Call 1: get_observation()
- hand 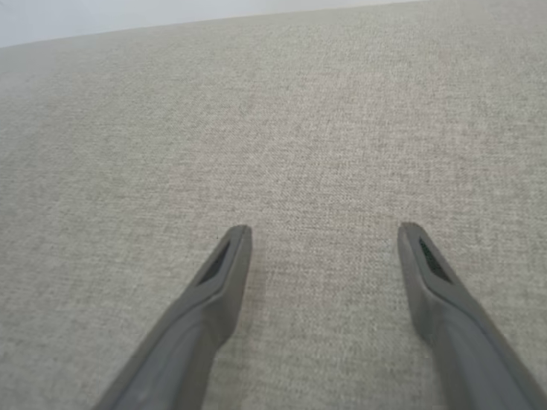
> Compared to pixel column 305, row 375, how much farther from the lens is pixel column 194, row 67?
15.5cm.
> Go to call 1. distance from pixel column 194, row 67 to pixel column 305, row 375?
approx 20.9cm
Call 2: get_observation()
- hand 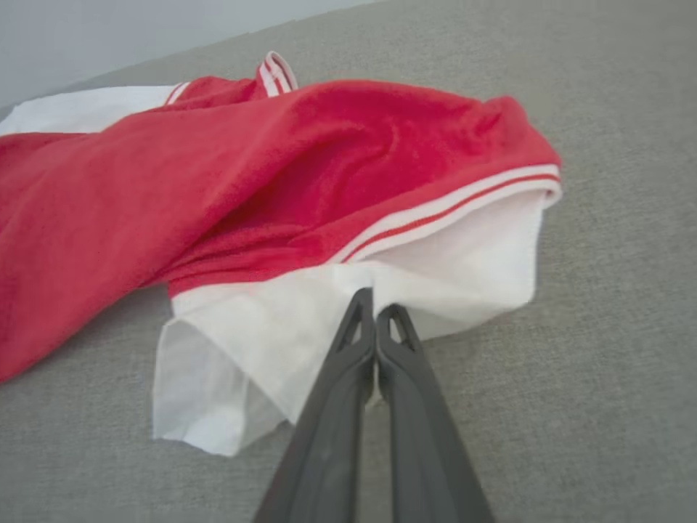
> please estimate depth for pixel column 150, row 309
It's roughly 17.8cm from the lens.
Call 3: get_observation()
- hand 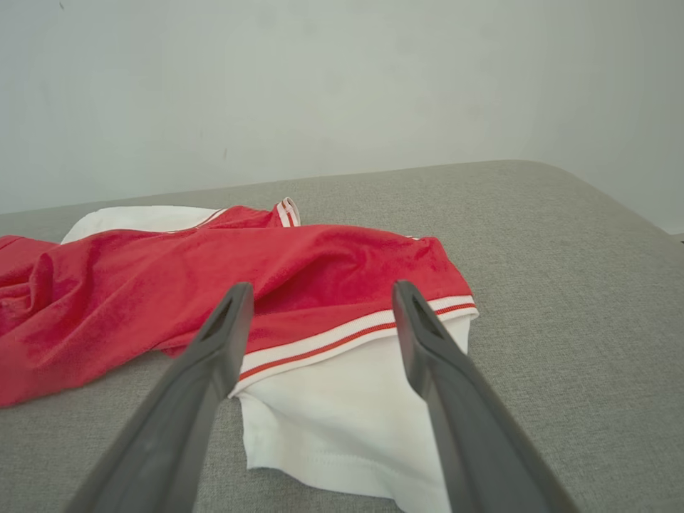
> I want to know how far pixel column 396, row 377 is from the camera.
The depth is 19.8cm.
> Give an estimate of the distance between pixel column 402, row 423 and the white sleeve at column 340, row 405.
roughly 3.4cm
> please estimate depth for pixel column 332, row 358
It's 20.8cm away.
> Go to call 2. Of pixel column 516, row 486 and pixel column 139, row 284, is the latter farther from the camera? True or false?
true
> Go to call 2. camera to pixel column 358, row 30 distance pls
The camera is 29.3cm from pixel column 358, row 30.
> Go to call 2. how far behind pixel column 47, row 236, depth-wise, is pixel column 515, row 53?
Pixel column 515, row 53 is farther by 7.2cm.
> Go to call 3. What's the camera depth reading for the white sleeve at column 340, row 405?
The depth is 18.4cm.
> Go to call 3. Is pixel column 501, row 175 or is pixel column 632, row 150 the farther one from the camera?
The more distant is pixel column 632, row 150.
